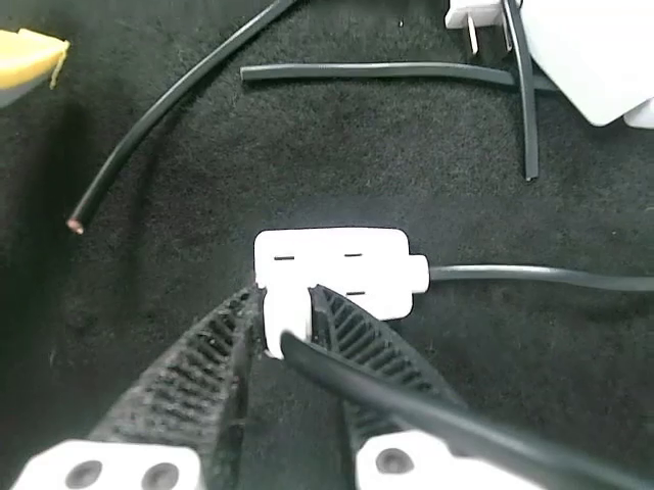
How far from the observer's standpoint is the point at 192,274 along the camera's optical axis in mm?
161

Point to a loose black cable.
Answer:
(409,403)

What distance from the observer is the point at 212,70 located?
6.65 inches

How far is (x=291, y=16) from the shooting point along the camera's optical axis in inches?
6.76

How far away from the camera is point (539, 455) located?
2.80 inches

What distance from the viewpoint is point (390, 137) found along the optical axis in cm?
16.8

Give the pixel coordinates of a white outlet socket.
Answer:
(332,270)

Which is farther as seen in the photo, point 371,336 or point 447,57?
point 447,57

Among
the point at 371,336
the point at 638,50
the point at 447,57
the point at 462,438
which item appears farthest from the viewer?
the point at 447,57

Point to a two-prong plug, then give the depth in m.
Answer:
(480, 20), 0.171 m

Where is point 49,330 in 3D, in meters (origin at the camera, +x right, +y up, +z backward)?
(-0.092, -0.032, -0.159)

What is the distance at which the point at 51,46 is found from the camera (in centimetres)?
14.2

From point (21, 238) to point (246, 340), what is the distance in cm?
10.5

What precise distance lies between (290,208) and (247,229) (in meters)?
0.017

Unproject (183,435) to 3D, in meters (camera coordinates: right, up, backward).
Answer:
(-0.024, -0.034, -0.080)

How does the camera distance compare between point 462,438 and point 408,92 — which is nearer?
point 462,438

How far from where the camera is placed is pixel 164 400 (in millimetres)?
87

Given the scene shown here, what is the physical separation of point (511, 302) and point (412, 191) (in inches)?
2.05

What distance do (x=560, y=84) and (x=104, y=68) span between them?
16.3 centimetres

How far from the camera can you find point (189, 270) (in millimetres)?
162
